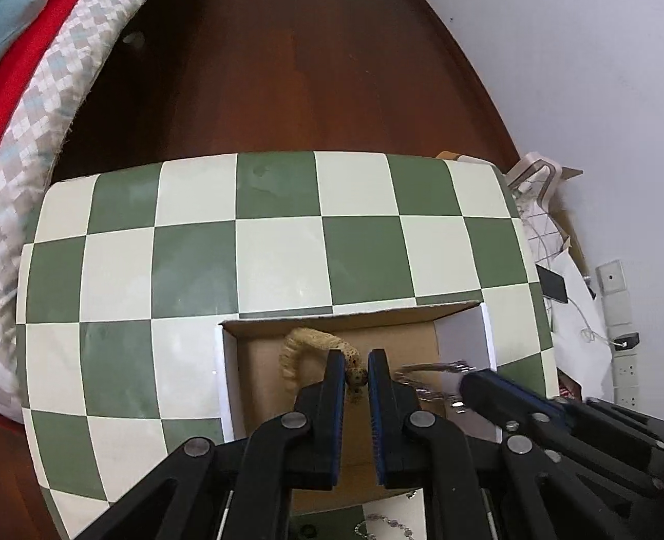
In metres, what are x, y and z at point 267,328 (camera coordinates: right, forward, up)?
(-0.042, 0.197, -0.037)

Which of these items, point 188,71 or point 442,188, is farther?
point 188,71

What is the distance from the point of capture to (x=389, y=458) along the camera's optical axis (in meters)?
0.07

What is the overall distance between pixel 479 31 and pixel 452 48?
0.20 metres

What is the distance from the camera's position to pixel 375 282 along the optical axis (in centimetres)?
27.3

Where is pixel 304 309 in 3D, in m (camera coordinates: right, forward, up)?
(-0.022, 0.254, -0.032)

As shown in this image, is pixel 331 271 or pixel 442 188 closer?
pixel 331 271

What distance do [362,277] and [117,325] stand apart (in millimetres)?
218

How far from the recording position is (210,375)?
224 millimetres

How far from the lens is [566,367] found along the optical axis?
52.1 cm

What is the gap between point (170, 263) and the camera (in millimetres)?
242

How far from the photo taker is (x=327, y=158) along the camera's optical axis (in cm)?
30.1

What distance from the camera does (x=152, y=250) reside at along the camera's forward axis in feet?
0.79

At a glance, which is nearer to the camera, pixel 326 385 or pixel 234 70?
pixel 326 385

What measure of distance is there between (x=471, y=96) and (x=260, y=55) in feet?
2.84

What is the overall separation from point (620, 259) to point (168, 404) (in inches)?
38.44

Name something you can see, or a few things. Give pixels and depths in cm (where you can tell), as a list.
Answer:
- green-and-cream checkered table (269, 246): 26.4 cm
- silver chain (393, 539)
- silver twisted bracelet (429, 373)
- open cardboard box (462, 336): 22.9 cm
- tan beaded bracelet (300, 345)

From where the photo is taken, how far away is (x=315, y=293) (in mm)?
260
